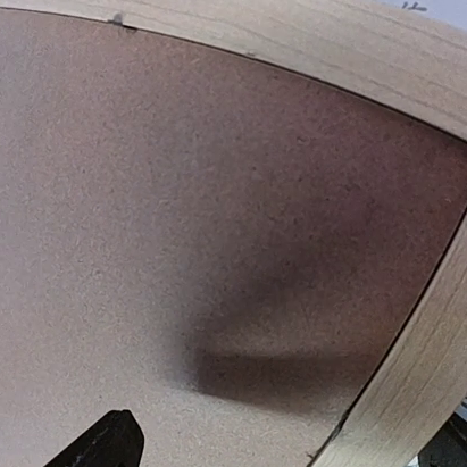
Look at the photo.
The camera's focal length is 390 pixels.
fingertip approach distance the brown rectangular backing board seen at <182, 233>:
1.5 inches
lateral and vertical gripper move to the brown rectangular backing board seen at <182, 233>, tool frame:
left 1.1 inches and up 1.6 inches
